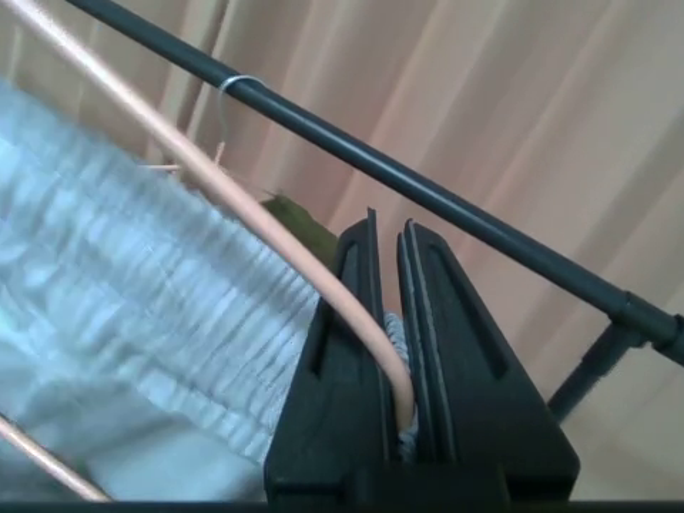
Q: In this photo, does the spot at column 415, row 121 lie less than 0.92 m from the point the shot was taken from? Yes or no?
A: Yes.
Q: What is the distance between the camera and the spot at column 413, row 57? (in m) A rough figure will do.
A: 0.48 m.
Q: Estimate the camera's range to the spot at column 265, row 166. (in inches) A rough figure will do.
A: 23 in.
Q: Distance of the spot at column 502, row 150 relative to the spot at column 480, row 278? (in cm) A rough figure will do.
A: 16 cm.
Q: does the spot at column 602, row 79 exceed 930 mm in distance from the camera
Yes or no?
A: No.
